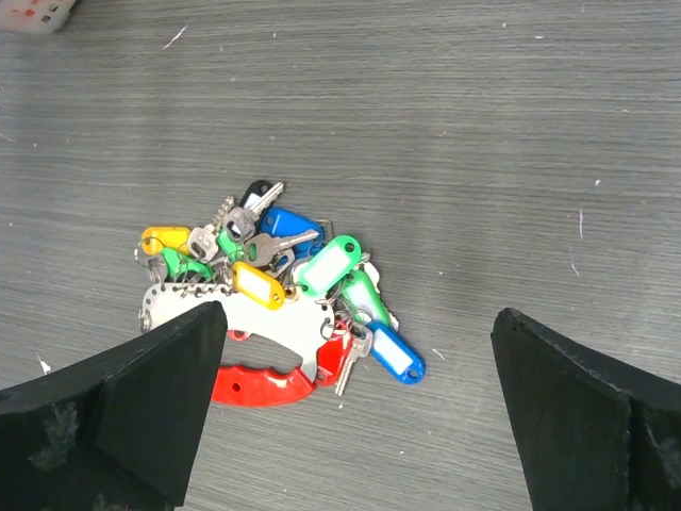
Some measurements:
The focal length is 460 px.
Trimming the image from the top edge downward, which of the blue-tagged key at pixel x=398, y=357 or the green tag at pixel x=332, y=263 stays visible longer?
The blue-tagged key
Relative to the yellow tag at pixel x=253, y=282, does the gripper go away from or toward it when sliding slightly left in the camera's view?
Toward
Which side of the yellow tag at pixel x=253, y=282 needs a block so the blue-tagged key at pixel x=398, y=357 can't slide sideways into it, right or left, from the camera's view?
Right
